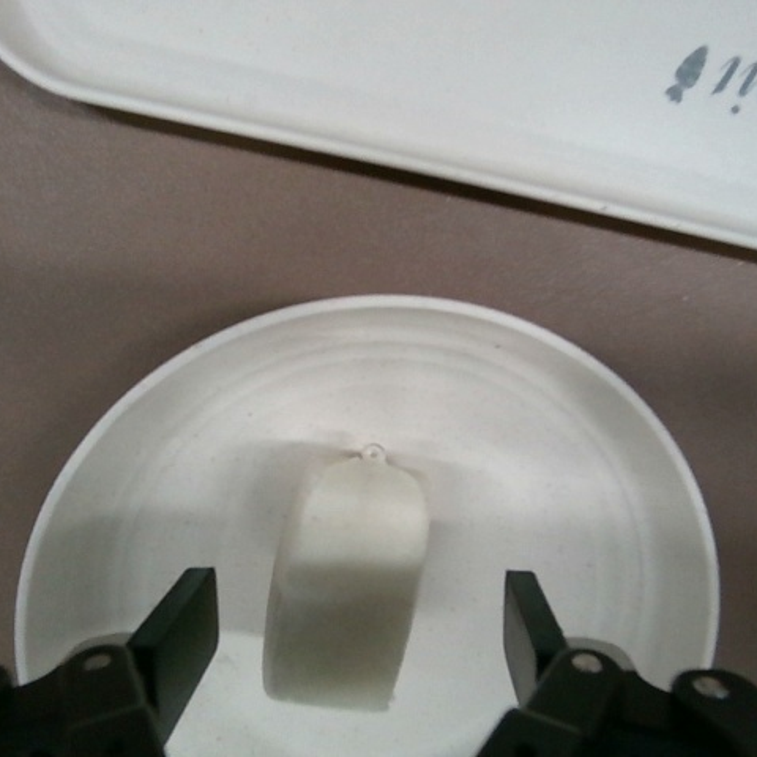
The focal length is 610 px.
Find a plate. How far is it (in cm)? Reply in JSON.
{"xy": [548, 472], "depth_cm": 18.3}
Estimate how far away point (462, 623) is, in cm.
19.3
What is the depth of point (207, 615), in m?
0.148
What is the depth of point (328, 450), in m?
0.177
